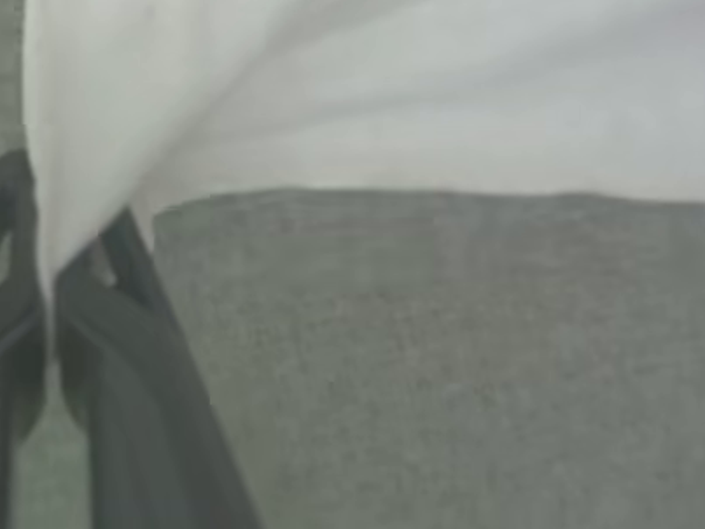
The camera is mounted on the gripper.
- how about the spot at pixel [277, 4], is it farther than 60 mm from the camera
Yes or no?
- yes
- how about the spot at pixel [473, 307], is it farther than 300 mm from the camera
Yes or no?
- no
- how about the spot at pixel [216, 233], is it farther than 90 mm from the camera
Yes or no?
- yes
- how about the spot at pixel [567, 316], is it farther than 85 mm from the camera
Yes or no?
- yes
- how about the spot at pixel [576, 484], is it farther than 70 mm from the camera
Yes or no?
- yes
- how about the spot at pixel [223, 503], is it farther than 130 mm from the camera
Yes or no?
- no
